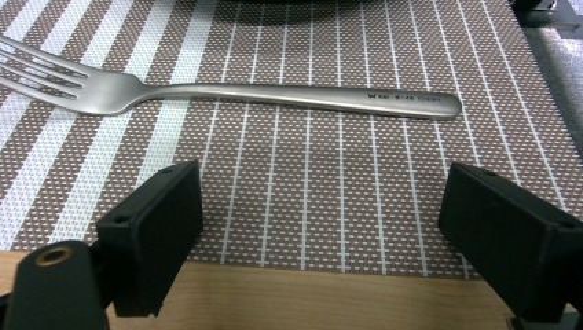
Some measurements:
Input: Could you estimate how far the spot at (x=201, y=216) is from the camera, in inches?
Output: 3.8 in.
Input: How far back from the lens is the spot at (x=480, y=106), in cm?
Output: 12.3 cm.
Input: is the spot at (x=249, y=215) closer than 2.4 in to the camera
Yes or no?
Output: No.
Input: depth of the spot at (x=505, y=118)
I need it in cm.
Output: 12.0 cm.
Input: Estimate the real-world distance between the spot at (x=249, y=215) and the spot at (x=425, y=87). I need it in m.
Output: 0.092 m.
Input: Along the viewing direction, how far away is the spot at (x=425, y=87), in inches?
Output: 5.1 in.
